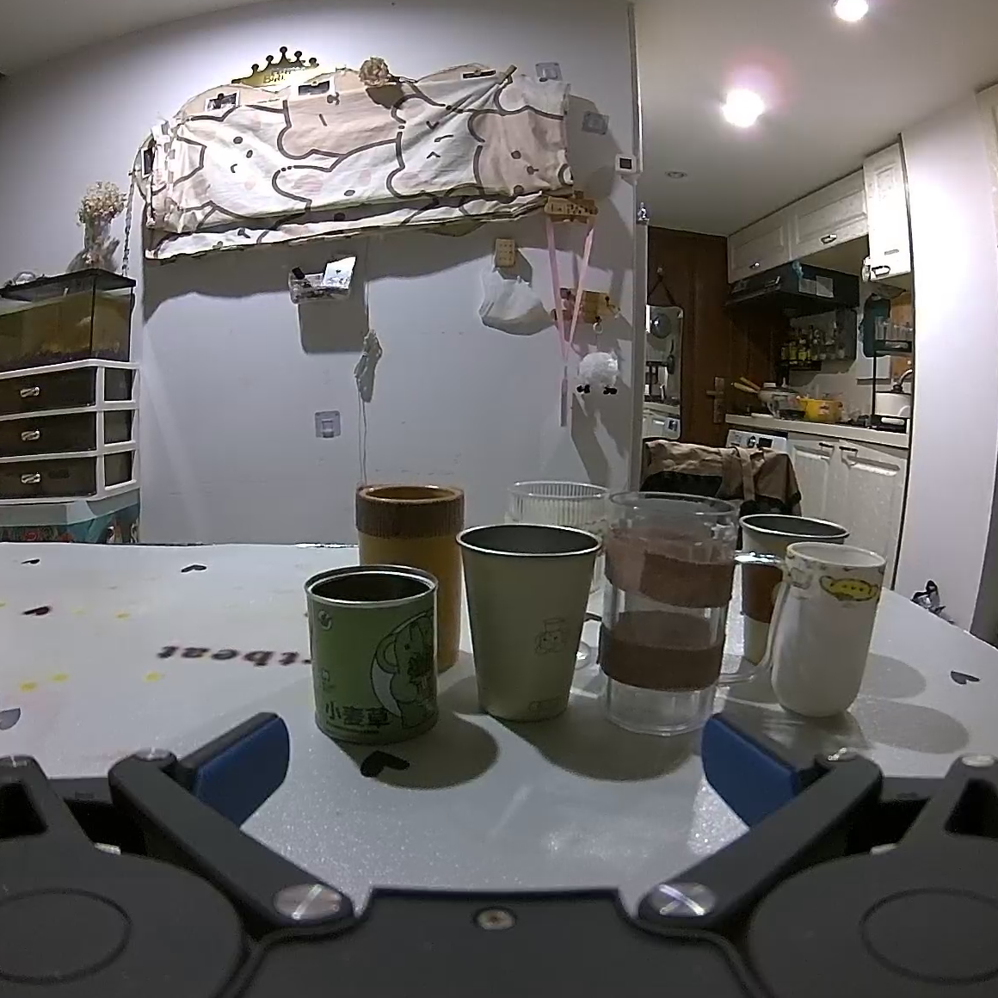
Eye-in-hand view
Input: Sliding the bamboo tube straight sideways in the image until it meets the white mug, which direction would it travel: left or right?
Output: right
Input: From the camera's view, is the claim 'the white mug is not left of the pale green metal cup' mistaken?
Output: no
